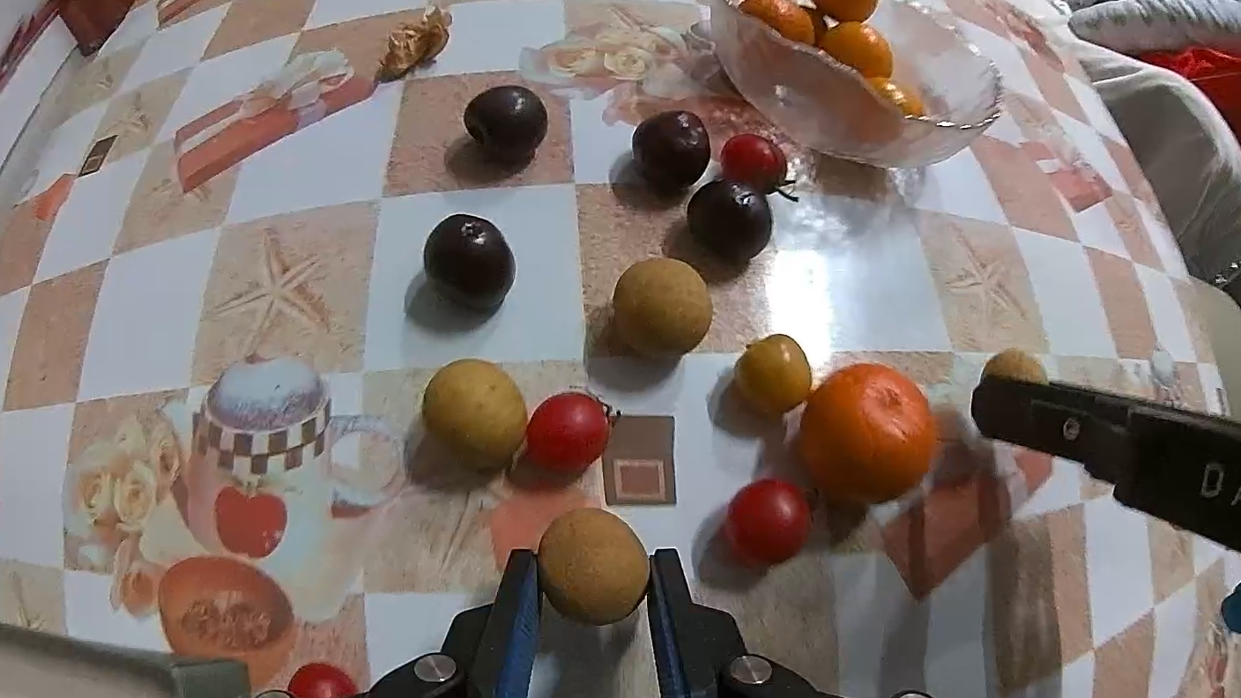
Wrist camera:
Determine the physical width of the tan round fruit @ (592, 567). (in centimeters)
Approximately 2.3 centimeters.
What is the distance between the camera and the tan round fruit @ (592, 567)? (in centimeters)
Approximately 10.8 centimeters.
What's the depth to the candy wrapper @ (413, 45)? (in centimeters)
Approximately 17.2 centimeters.
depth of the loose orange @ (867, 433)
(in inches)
Approximately 4.8 inches.
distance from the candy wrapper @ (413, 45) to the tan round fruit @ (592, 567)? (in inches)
Approximately 8.1 inches.
